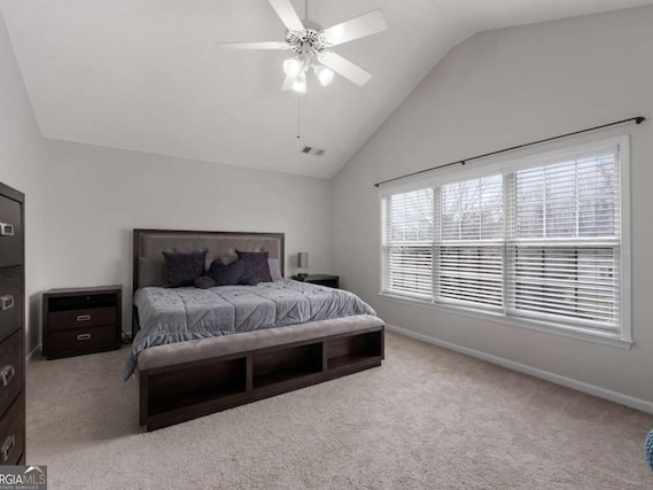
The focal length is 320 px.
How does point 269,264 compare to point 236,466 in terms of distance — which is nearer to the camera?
point 236,466

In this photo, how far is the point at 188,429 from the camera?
2104mm

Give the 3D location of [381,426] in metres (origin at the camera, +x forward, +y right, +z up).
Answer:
(2.09, 0.37, -1.21)

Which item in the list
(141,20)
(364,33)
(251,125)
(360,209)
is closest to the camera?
(364,33)

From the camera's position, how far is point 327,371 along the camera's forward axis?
282 centimetres

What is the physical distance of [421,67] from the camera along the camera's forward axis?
3707mm

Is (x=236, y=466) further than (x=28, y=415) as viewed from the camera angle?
No

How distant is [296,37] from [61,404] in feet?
10.6

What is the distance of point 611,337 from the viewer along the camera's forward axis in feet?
7.71

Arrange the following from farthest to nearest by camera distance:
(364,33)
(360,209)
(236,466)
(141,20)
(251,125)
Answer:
(360,209) > (251,125) > (141,20) > (364,33) > (236,466)

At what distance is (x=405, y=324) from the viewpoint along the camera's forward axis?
13.6 ft

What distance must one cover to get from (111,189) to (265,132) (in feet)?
6.72

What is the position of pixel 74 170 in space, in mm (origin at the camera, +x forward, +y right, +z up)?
(3902, -2984, 886)

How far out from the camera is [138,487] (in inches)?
63.3

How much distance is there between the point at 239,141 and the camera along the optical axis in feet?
14.4

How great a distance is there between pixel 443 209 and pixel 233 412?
2983mm

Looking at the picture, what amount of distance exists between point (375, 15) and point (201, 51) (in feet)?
6.14

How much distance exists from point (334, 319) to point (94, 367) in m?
2.37

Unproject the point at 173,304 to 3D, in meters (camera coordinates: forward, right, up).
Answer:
(2.69, -1.26, -0.50)

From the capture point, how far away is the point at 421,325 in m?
3.92

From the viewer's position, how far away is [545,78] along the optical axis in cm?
272

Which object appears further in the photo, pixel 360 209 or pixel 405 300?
pixel 360 209

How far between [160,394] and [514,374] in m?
2.99
